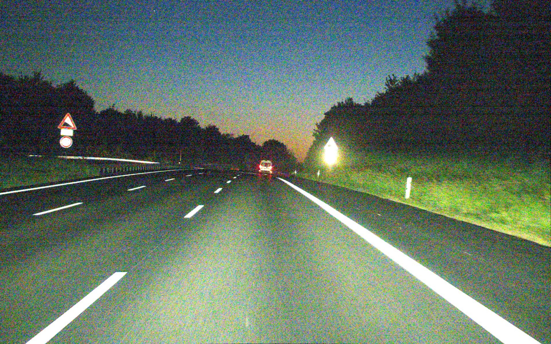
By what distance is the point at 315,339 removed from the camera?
8145mm

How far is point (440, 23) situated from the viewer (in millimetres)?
62666

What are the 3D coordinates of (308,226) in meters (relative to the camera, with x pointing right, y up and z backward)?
(0.76, -1.26, -21.33)

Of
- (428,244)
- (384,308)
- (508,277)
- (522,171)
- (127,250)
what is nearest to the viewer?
(384,308)

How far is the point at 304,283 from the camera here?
38.8 feet

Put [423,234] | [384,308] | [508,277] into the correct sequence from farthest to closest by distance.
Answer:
[423,234] > [508,277] > [384,308]

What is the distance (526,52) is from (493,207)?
12.3 m

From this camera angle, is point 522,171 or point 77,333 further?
point 522,171

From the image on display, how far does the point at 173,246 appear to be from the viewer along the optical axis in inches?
641

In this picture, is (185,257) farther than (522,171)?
No

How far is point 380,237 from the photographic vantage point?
18669 millimetres

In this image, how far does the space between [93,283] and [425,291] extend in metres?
3.91

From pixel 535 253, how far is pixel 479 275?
3.45m

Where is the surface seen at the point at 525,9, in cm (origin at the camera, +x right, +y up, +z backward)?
(964, 606, -3759)

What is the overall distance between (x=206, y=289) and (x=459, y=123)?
38.8 m

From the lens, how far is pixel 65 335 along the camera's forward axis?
837 centimetres

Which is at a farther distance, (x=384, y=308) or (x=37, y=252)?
(x=37, y=252)

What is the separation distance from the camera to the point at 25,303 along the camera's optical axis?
394 inches

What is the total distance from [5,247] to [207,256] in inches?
140

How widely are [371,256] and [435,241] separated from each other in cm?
320

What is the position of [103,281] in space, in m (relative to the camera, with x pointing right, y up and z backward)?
(-2.06, -1.36, -11.87)

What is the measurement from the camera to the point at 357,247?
661 inches

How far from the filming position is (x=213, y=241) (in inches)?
683
